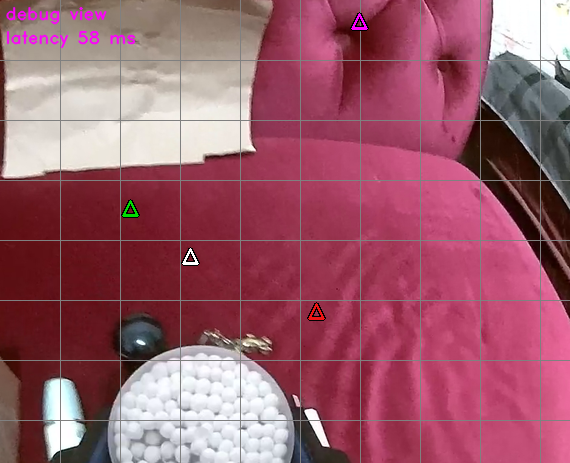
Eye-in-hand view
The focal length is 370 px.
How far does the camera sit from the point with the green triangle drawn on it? 0.343 meters
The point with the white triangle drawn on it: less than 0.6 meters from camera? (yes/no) Yes
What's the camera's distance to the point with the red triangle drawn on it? 0.298 meters
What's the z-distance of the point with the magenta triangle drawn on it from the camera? 0.455 meters
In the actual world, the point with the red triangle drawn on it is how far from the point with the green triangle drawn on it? 0.202 meters
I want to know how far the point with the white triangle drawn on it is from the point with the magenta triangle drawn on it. 0.400 meters
